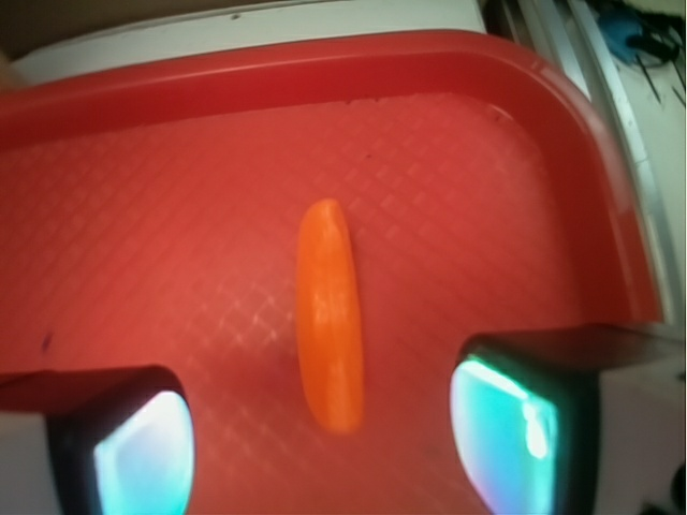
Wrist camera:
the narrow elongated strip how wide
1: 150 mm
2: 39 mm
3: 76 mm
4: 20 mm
4
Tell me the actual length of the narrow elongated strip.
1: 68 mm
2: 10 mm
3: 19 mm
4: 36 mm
1
